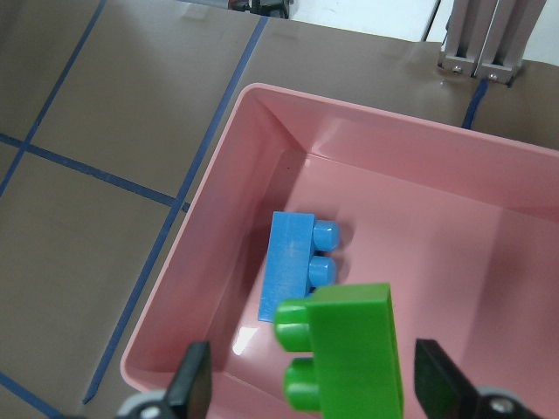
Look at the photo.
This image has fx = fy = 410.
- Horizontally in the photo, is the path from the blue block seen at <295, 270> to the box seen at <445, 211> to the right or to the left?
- right
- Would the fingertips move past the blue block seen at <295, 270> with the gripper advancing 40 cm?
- yes
